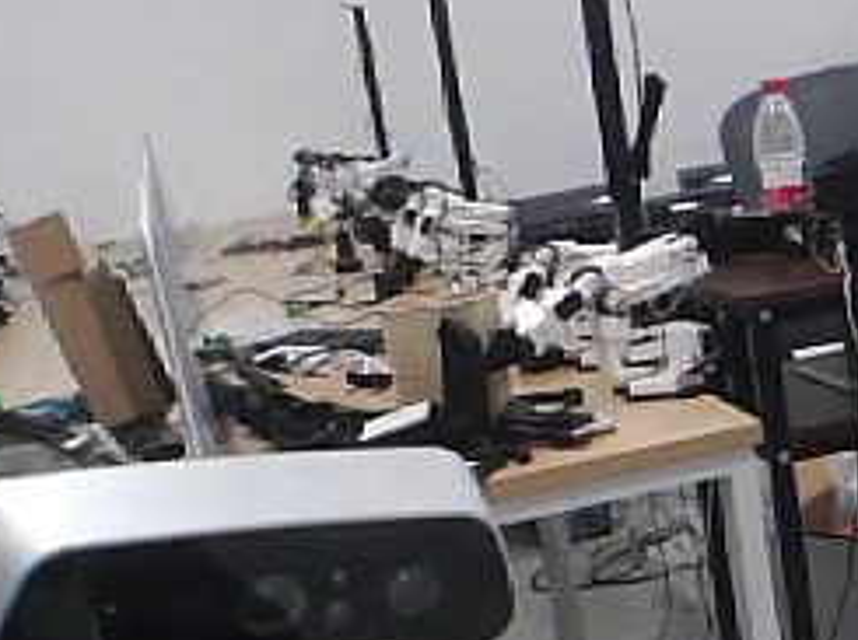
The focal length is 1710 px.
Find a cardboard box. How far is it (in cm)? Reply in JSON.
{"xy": [106, 344], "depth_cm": 240.8}
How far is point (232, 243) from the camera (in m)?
4.124
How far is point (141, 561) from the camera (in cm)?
21.7
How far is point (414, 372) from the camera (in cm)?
216.6
